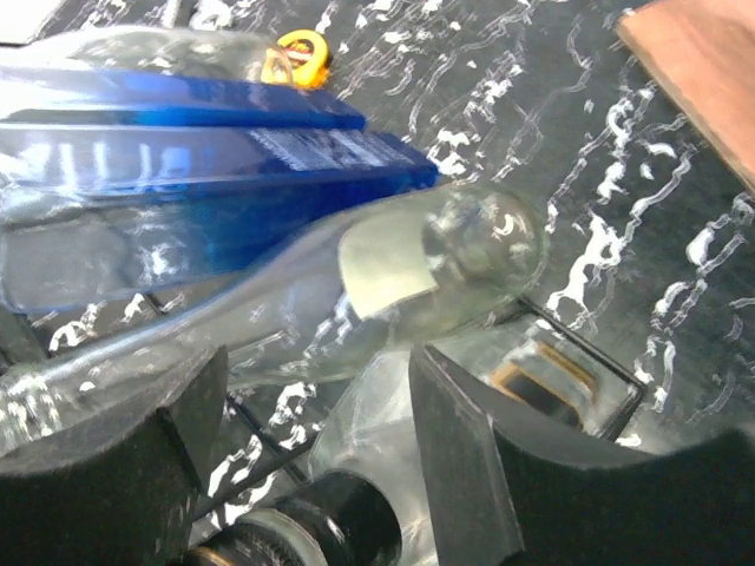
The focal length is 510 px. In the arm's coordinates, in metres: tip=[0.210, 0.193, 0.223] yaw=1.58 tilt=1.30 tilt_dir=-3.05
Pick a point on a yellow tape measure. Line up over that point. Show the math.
Yellow tape measure: at (304, 47)
Spot straight below the gripper: (417, 439)
Error right in the image: about -0.069 m
Error up in the image: about 0.351 m
Image right, in the arm's axes = (cos(yaw), sin(yaw)) = (cos(1.58), sin(1.58)) = (-0.009, 1.000)
Image up, in the arm's axes = (-sin(yaw), cos(yaw)) = (-1.000, -0.009)
Move = error right * image right + error up * image up = -0.069 * (-0.009, 1.000) + 0.351 * (-1.000, -0.009) = (-0.350, -0.072) m
Goal = tip + move = (0.210, 0.193) + (-0.350, -0.072) = (-0.140, 0.121) m
Length of the move = sqrt((-0.350)^2 + (-0.072)^2) = 0.357 m
Lined up to begin with (within 0.02 m)? 0.357 >= 0.02, so no
